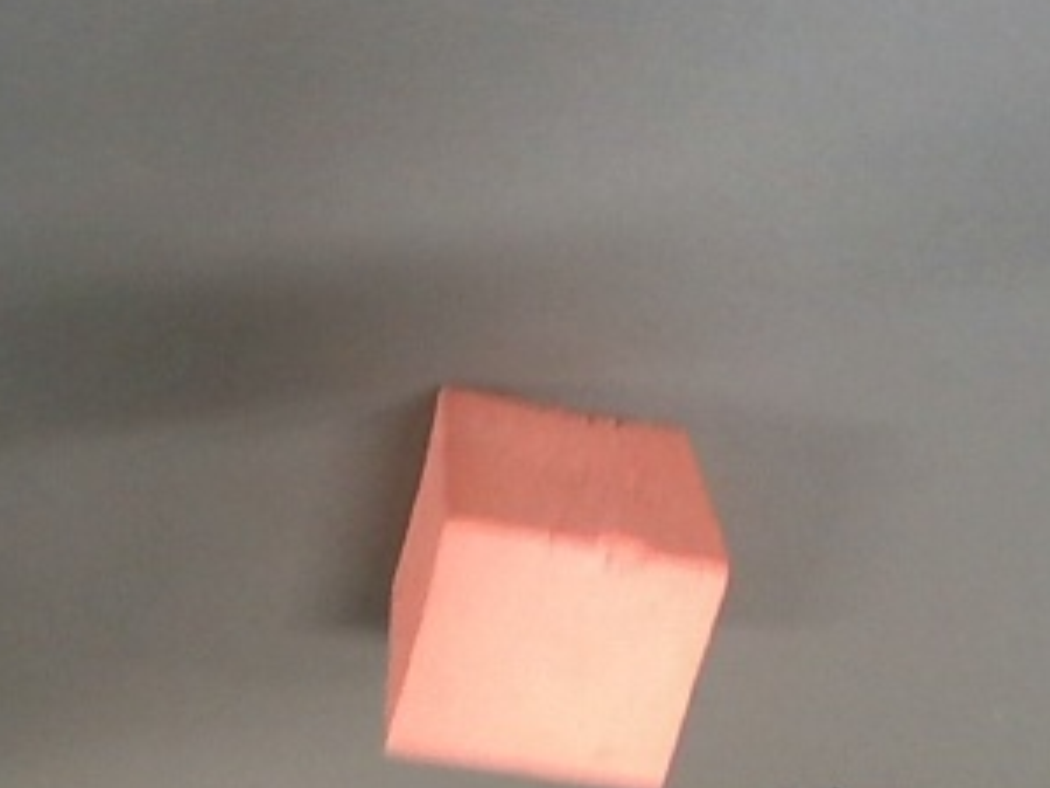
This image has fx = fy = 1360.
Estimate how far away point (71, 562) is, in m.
0.343
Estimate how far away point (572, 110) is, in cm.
29.7
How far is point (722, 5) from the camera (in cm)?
28.8
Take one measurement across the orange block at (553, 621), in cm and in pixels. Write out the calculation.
Real span ≈ 8.3 cm
Edge pixels: (524, 775), (592, 417)
Span in the image = √((592 - 524)² + (775 - 417)²) = 364 px
